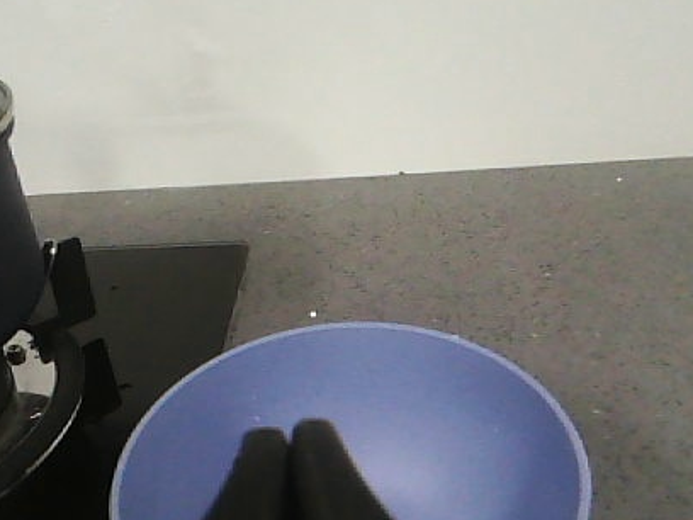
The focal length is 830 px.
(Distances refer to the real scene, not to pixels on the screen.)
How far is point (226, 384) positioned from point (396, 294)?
0.181 meters

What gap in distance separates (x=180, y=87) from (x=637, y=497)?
0.406 metres

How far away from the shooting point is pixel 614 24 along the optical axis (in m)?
0.579

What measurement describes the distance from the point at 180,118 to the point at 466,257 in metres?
0.237

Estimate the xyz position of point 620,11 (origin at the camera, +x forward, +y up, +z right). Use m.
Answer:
(0.574, 0.167, 0.183)

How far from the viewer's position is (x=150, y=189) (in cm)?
63.2

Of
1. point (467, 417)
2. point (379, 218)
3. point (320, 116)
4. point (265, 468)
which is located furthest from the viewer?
point (320, 116)

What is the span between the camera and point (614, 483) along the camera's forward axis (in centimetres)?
35.1

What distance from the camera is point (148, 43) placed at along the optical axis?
57.4cm

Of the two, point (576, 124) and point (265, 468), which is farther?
point (576, 124)

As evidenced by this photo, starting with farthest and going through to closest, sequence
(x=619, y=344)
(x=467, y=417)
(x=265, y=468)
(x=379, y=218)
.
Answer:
(x=379, y=218), (x=619, y=344), (x=467, y=417), (x=265, y=468)

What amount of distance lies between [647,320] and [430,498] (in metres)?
0.175

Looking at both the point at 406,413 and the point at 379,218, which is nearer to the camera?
the point at 406,413

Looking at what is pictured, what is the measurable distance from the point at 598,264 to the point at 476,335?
10.2 cm

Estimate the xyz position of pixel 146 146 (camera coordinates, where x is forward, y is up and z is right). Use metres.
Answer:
(0.614, 0.085, -0.149)

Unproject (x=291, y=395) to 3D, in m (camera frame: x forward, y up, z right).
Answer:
(0.339, -0.055, -0.023)

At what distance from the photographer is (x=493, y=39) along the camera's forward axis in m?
0.581

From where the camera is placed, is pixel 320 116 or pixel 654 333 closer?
pixel 654 333

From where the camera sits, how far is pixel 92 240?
0.564 m

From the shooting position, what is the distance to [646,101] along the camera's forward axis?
1.991ft

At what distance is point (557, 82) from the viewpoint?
598 mm

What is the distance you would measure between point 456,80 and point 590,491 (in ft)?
1.305

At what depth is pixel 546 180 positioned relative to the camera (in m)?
0.595
